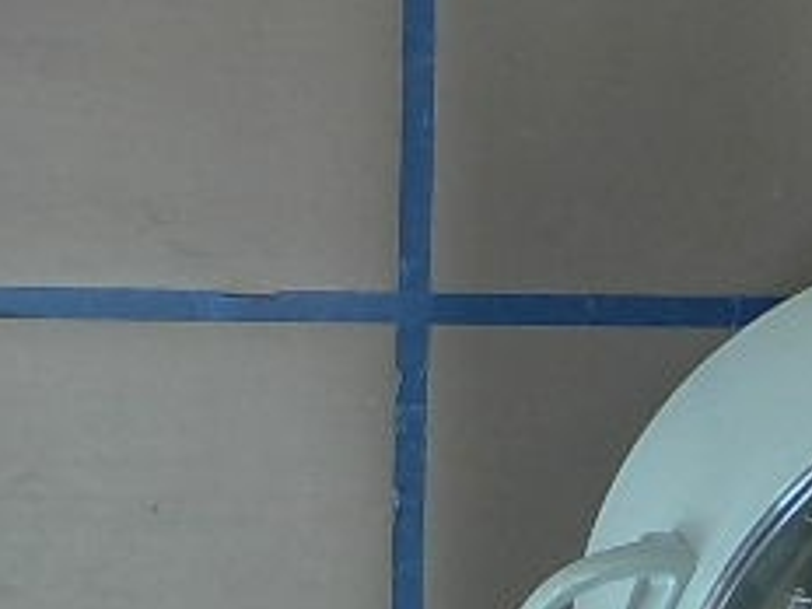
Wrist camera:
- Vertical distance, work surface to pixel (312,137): 0.0 inches
